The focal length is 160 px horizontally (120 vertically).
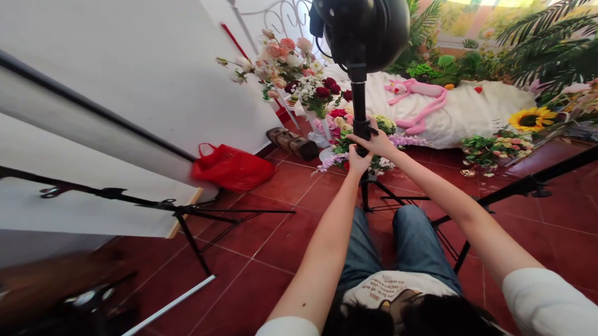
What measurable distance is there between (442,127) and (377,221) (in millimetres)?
1173

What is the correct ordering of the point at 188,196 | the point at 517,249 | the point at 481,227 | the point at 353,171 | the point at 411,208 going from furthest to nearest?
the point at 188,196 → the point at 411,208 → the point at 353,171 → the point at 481,227 → the point at 517,249

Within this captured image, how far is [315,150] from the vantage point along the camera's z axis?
1.664m

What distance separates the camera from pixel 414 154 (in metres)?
1.297

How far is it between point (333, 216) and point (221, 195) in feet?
5.333

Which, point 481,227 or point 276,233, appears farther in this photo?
point 276,233

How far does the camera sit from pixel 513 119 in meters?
0.715

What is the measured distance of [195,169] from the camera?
154.2cm

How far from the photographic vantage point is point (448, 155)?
1.416 metres

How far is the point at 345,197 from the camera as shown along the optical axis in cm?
34.8

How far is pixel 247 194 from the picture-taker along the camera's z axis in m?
1.746

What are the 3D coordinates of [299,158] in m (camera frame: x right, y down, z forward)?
(0.008, -0.127, 1.855)

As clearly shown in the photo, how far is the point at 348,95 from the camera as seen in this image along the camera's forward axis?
2.928 feet

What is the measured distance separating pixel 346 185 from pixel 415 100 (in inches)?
62.81

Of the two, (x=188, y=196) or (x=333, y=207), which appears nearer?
(x=333, y=207)

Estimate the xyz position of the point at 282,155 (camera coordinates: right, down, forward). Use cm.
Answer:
(-16.4, -18.4, 206.1)

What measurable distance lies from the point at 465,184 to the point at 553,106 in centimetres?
101.5

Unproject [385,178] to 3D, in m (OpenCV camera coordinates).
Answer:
(0.756, 0.134, 1.402)

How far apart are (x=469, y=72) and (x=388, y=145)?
7.274 feet

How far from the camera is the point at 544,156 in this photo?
0.975m

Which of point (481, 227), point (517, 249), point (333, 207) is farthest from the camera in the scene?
point (333, 207)

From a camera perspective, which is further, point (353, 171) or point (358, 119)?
point (353, 171)

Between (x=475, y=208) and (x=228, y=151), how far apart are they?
5.168 feet
